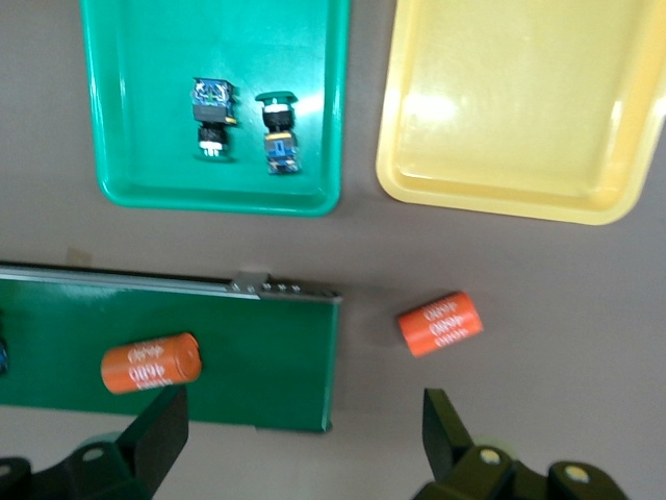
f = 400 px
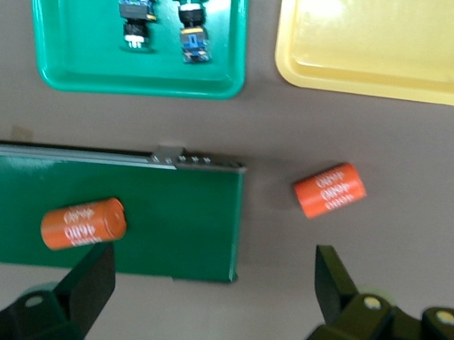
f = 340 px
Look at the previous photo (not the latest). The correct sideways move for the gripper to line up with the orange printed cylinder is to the right.
